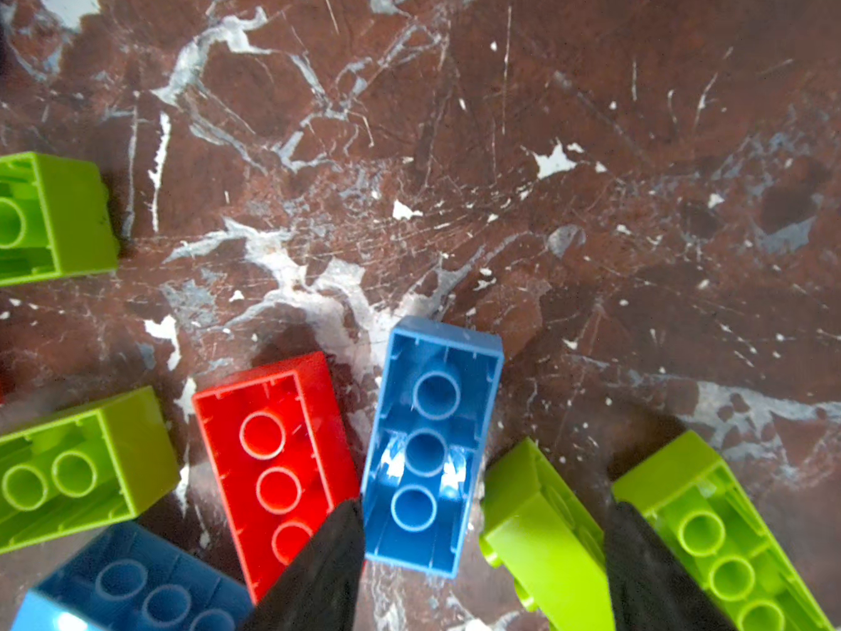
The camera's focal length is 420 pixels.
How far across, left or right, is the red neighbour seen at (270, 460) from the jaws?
Left by 6 cm
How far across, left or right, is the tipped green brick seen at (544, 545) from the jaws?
Right by 2 cm
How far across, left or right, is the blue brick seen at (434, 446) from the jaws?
Left by 1 cm
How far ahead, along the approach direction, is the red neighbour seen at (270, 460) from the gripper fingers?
3 cm
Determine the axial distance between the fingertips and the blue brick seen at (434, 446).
3 cm
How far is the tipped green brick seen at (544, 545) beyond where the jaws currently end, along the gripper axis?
1 cm
